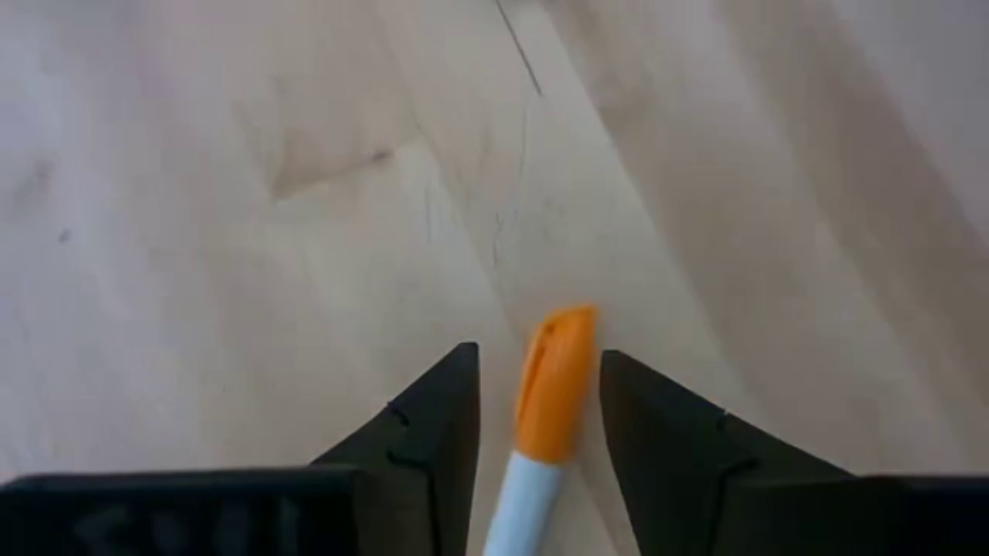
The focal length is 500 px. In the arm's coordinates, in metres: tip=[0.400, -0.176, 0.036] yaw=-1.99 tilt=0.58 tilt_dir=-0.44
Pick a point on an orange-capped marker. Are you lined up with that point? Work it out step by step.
Orange-capped marker: pixel (544, 405)
Going straight down, the gripper lands at: (540, 372)
Offset right in the picture ≈ 0.001 m
Offset up in the picture ≈ -0.007 m
Picture right, in the arm's axes = (cos(yaw), sin(yaw)) = (cos(-1.99), sin(-1.99)) = (-0.407, -0.913)
Picture up, in the arm's axes = (-sin(yaw), cos(yaw)) = (0.913, -0.407)
Move = offset right * picture right + offset up * picture up = 0.001 * (-0.407, -0.913) + (-0.007) * (0.913, -0.407) = (-0.007, 0.002) m
Target = tip + move = (0.400, -0.176) + (-0.007, 0.002) = (0.393, -0.174) m
Length of the move = sqrt((-0.007)^2 + 0.002^2) = 0.007 m
Lined up (within 0.02 m)? 0.007 < 0.02, so yes
